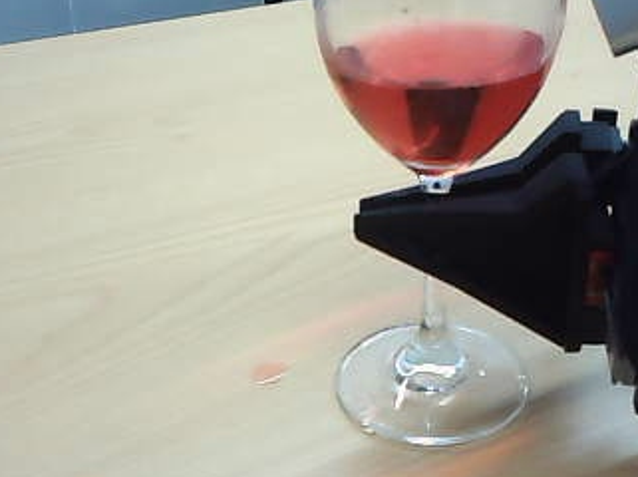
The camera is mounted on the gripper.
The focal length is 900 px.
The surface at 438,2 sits 0.23 m from the camera.
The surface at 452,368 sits 0.37 m from the camera.
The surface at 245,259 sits 0.44 m from the camera.
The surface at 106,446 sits 0.33 m from the camera.
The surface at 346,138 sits 0.57 m from the camera.
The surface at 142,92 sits 0.64 m from the camera.
